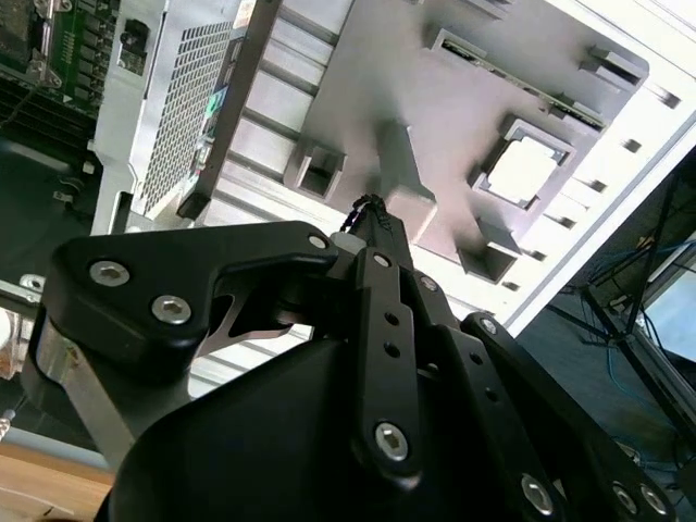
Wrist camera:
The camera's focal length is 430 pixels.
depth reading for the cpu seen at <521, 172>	34.2 centimeters.
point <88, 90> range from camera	32.1 centimeters.
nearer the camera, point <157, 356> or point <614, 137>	Point <157, 356>.
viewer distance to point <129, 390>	7.1 centimeters.
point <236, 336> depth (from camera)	10.7 centimeters.
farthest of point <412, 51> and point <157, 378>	Point <412, 51>.
